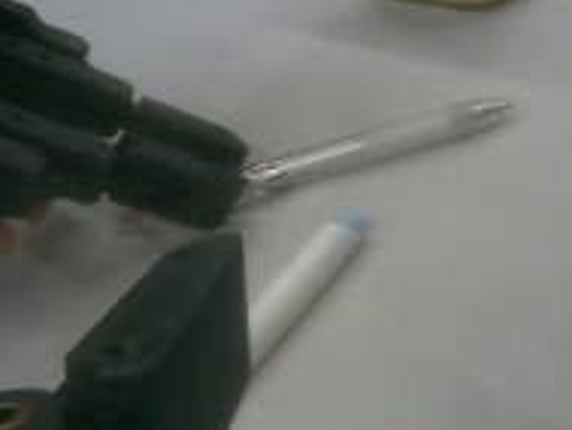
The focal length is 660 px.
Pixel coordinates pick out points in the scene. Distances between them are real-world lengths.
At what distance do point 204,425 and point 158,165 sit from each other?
0.145m

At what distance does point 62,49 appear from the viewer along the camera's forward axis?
23.6cm

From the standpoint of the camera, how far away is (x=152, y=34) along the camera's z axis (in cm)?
35.9

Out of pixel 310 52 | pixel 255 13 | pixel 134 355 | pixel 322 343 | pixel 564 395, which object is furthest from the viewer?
pixel 255 13

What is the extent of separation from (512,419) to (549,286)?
0.133 ft

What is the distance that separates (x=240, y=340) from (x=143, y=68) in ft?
0.872

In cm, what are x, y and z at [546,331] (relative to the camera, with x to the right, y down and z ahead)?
(6.8, 3.1, 16.4)

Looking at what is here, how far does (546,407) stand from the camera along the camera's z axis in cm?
15.1

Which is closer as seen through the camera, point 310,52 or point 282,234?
point 282,234

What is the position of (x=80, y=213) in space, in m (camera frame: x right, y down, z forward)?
(-0.079, 0.000, 0.275)

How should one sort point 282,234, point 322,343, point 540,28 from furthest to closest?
point 540,28, point 282,234, point 322,343

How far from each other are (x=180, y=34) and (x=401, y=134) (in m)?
0.161

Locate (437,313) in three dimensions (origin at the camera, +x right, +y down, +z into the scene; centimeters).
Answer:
(4.3, 2.8, 18.1)

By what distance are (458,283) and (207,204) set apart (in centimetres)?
8.8

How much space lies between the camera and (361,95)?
0.860 ft

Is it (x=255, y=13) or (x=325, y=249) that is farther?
(x=255, y=13)

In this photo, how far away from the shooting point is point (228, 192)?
22.4 cm

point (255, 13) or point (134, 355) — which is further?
point (255, 13)

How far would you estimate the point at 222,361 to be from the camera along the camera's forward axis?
0.088m

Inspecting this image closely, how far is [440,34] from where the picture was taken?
271 millimetres

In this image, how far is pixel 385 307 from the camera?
18.9cm

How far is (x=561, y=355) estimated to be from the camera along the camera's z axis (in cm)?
15.8

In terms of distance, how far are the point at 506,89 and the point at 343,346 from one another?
0.116 meters
